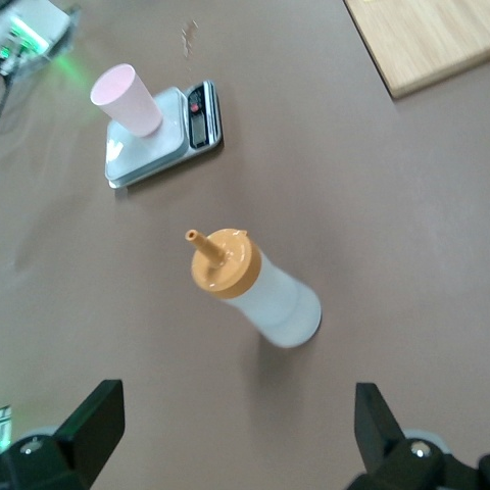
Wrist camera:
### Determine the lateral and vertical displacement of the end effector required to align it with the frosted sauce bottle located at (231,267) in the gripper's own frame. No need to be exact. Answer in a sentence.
The alignment correction needed for the frosted sauce bottle located at (231,267) in the gripper's own frame is 2 cm left and 3 cm up.

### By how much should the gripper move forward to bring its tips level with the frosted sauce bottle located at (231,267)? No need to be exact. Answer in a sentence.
Moving straight along its axis, the tool tip reaches the level of the frosted sauce bottle located at (231,267) after 13 cm.

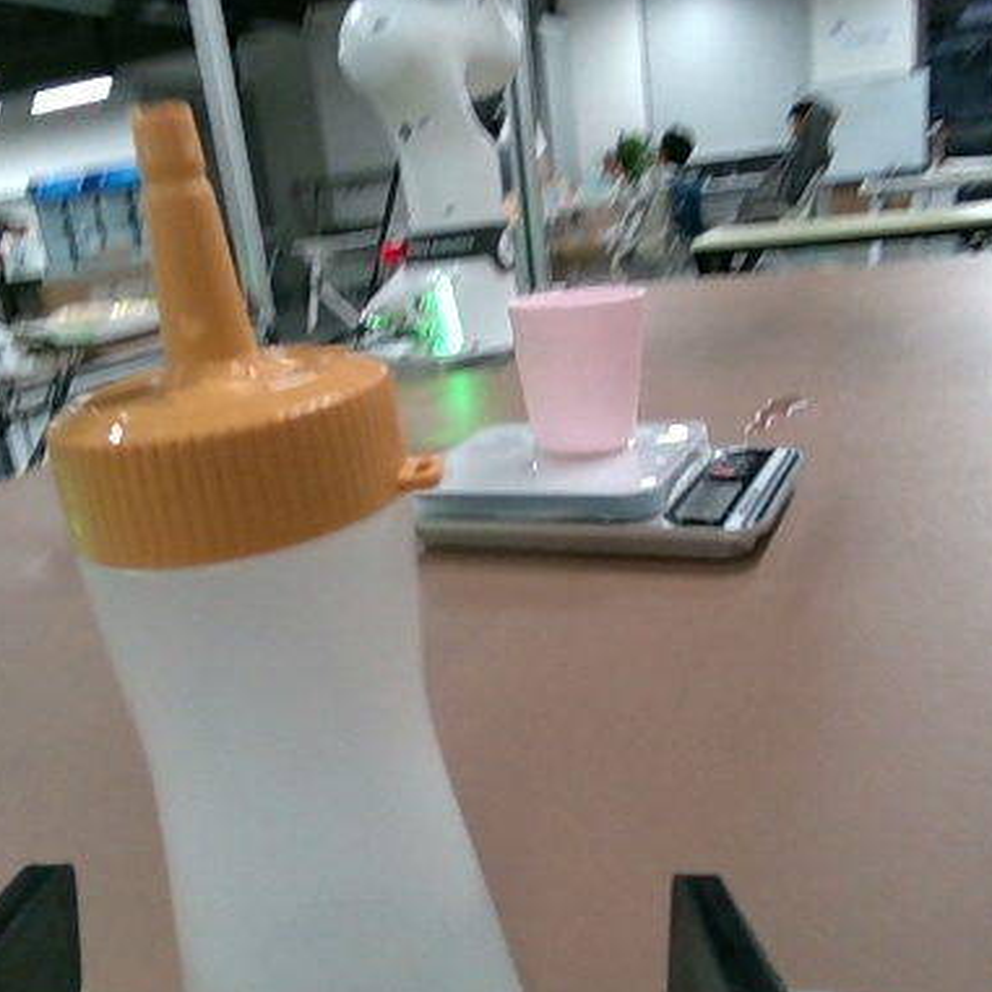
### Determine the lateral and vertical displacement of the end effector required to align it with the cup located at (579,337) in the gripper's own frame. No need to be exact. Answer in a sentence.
The alignment correction needed for the cup located at (579,337) in the gripper's own frame is 8 cm right and 11 cm up.

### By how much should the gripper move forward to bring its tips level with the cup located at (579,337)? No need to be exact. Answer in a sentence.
Moving straight along its axis, the tool tip reaches the level of the cup located at (579,337) after 37 cm.

